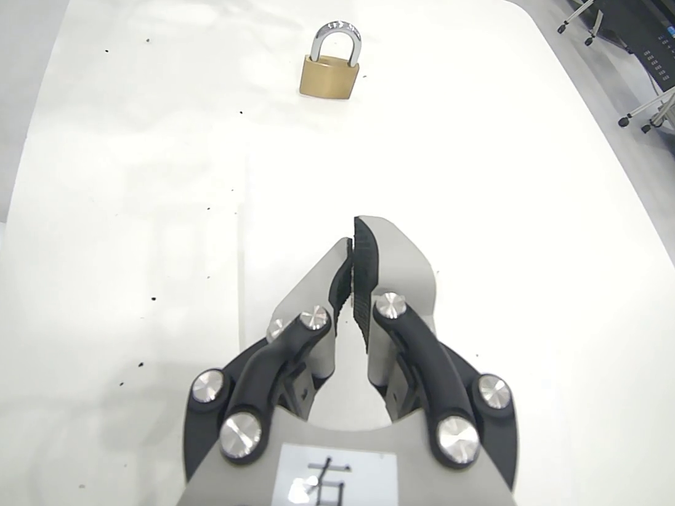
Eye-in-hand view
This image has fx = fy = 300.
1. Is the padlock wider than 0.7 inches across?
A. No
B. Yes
B
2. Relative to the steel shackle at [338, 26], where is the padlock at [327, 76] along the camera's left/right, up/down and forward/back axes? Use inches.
Left 0.4 inches, then down 0.8 inches, then forward 1.2 inches.
